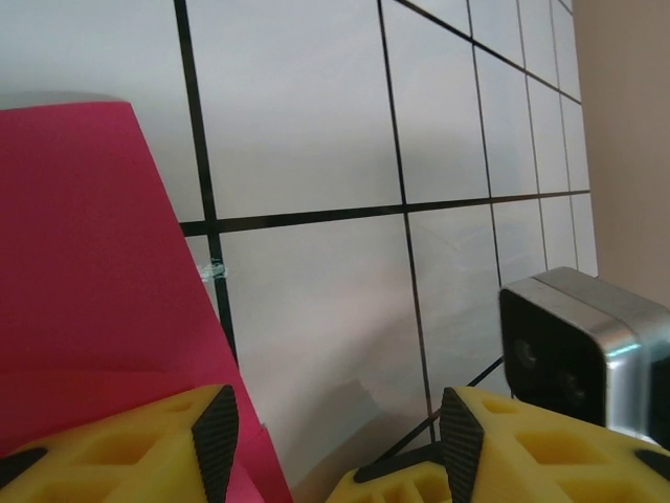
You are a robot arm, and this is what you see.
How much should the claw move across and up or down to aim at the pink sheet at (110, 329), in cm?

5 centimeters to the left, then 2 centimeters up

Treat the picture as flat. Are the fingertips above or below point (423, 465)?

above

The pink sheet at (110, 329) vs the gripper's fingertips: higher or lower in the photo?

higher

